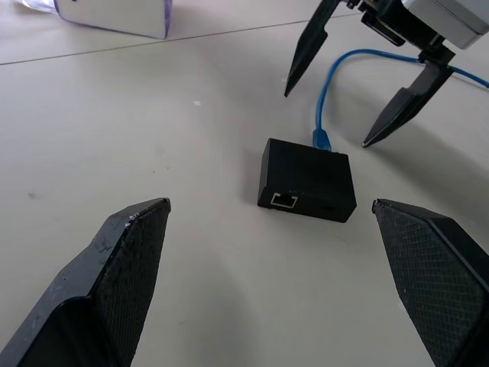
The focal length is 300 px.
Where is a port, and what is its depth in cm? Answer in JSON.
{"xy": [283, 200], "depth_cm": 17.9}
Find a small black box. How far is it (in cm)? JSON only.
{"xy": [304, 180], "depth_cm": 17.9}
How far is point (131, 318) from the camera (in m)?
0.07
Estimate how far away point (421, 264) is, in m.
0.07
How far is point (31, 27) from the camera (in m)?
0.26
